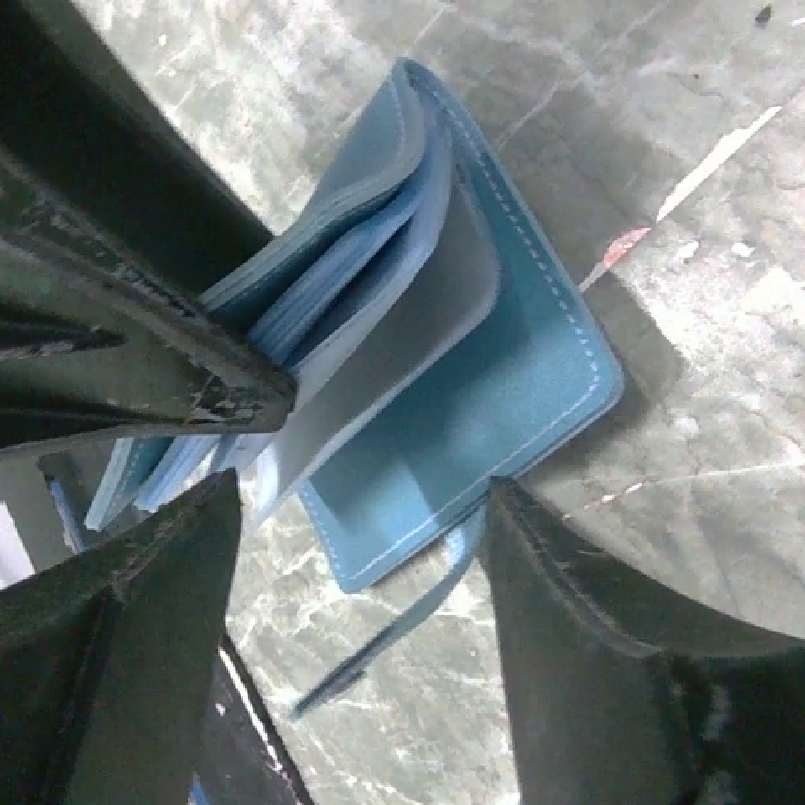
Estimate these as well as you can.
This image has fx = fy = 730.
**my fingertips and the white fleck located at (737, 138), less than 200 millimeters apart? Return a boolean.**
true

